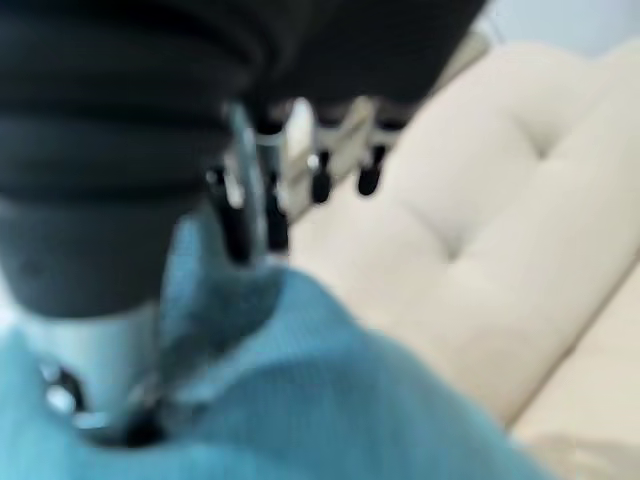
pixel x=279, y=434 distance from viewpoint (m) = 0.068
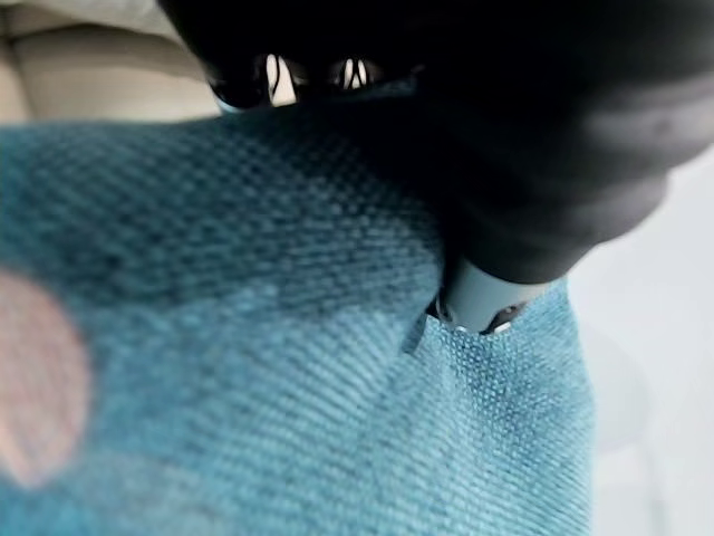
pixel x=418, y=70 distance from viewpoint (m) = 0.057
